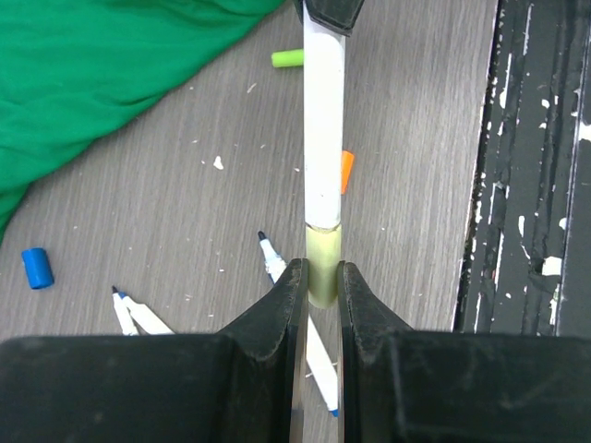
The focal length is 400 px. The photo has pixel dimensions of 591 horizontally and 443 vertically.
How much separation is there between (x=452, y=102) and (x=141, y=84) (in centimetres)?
23.7

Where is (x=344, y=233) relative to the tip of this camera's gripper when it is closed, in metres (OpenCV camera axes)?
(0.028, -0.010, 0.140)

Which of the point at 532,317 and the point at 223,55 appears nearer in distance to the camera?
the point at 532,317

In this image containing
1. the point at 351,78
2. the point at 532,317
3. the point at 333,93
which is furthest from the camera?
the point at 351,78

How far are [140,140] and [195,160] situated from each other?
2.01 inches

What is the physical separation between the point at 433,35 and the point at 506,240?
160 millimetres

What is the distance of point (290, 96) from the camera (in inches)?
12.16

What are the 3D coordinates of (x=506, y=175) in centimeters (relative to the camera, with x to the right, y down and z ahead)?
(14.8, -3.2, 26.8)

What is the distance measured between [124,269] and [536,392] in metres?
0.331

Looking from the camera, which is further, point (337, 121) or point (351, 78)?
point (351, 78)

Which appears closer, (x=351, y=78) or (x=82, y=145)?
(x=351, y=78)

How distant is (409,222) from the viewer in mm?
279

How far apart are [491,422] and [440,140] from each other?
0.277 meters

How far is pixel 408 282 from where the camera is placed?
0.275 meters

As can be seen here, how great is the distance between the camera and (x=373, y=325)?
0.277 feet

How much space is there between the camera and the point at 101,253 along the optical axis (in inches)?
12.95

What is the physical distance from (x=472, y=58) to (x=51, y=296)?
37.6 cm

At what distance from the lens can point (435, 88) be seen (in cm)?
28.6

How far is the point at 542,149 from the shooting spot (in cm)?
26.5

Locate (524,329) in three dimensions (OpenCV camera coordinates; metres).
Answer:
(0.154, 0.073, 0.256)

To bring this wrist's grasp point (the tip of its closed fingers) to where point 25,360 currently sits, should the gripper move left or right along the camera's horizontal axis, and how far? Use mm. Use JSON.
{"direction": "left", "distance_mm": 31}

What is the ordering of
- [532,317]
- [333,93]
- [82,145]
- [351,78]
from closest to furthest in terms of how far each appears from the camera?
[333,93]
[532,317]
[351,78]
[82,145]

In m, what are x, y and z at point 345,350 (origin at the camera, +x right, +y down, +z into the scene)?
(0.010, 0.026, 0.081)

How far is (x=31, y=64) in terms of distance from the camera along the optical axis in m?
0.338

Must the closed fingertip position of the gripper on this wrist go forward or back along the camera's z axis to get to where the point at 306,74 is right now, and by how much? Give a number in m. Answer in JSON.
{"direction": "back", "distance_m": 0.026}

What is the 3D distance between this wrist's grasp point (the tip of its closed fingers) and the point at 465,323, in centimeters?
16.6

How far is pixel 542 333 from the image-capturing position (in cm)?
25.2
